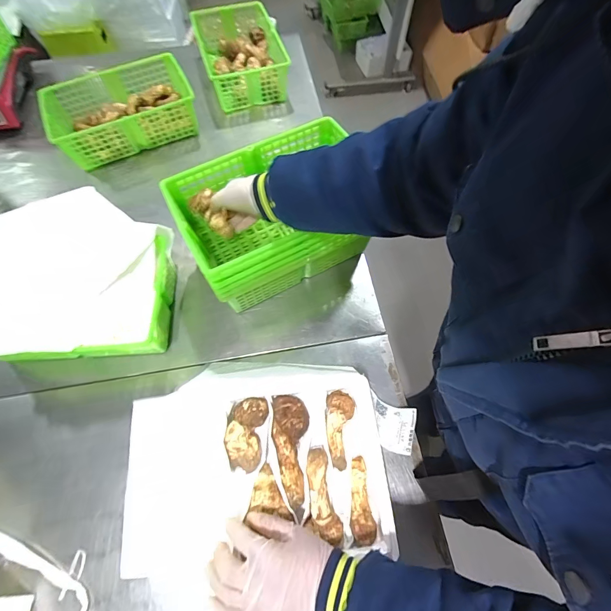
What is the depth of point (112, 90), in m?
0.77
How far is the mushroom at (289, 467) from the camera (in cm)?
43.7
